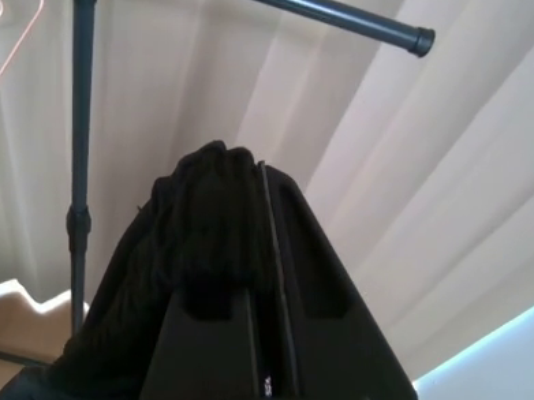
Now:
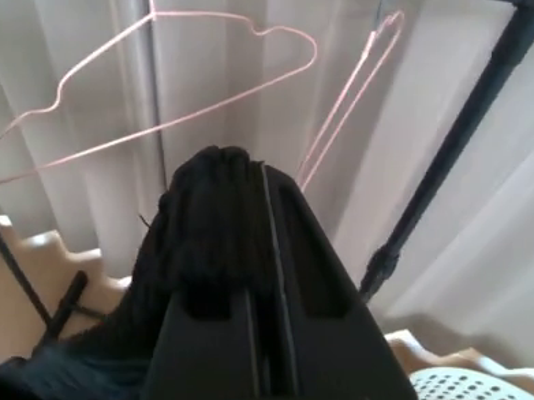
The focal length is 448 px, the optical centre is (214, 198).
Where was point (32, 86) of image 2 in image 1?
out of view
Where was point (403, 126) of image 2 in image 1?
[136, 105]
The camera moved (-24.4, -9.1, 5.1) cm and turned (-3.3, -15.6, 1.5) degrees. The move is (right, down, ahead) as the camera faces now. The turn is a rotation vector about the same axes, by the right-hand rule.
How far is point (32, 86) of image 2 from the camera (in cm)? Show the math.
Match in image 1: out of view, so can't triangulate
Depth by eye: about 95.7 cm
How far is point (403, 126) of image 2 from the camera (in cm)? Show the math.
Match in image 1: (136, 105)
Lens distortion: small
Corrected for the turn = (136, 105) rotated by (3.3, 15.6, -1.5) degrees = (256, 79)
Parallax in x = 256 - 403 = -147 px
Pixels from centre = 256 - 214 = 42 px
Depth = (focal length * move right - pixels from centre * move ahead) / parallax = (448 * (-24.4) - 42 * 5.1) / (-147) = (-10931.2 - 214.2) / (-147) = -11145.4 / (-147) = 75.8 cm
